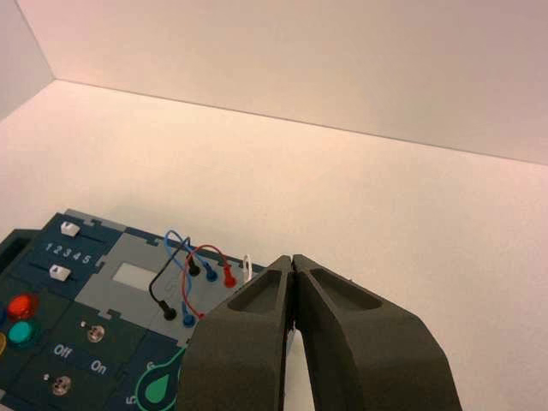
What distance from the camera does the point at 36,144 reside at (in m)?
0.734

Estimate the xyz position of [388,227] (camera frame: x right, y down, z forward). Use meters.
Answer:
(0.176, 0.034, 0.561)

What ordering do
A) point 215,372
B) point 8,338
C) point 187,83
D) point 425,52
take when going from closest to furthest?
point 215,372 < point 8,338 < point 425,52 < point 187,83

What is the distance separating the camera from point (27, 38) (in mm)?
800

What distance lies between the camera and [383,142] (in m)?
0.688

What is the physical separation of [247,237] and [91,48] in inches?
22.65

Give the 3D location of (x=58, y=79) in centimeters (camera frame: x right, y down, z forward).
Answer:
(-53.4, -31.4, 89.2)

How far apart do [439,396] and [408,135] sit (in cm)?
66.9

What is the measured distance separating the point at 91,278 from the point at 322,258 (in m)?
0.305

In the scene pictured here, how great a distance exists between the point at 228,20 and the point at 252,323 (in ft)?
2.151

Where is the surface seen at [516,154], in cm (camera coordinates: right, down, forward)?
(42.5, -8.9, 63.3)

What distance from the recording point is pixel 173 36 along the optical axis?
692mm

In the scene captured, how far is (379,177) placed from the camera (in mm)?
630

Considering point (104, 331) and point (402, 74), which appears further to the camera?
point (402, 74)

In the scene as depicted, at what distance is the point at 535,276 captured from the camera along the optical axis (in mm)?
497

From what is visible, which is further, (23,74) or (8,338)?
(23,74)

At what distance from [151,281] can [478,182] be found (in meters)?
0.537

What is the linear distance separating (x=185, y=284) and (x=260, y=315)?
35.3 cm

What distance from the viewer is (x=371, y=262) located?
0.523 meters

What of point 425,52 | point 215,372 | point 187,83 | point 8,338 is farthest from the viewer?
point 187,83

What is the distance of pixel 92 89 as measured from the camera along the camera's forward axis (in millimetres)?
857

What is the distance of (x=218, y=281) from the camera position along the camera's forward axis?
1.381 ft

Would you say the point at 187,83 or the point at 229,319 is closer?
the point at 229,319
